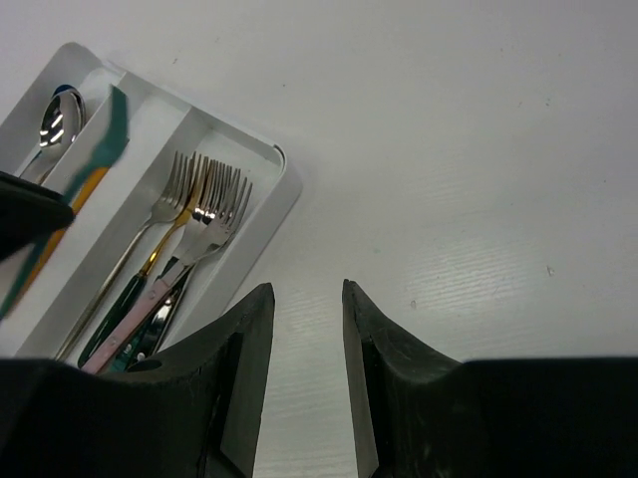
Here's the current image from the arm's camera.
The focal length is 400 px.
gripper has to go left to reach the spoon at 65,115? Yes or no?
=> Yes
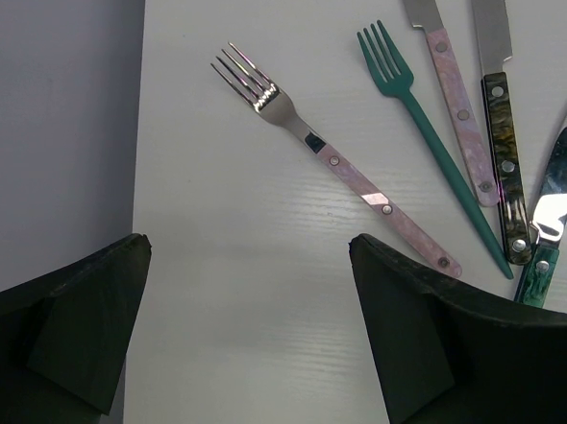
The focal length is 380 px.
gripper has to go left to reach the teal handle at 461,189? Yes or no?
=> No
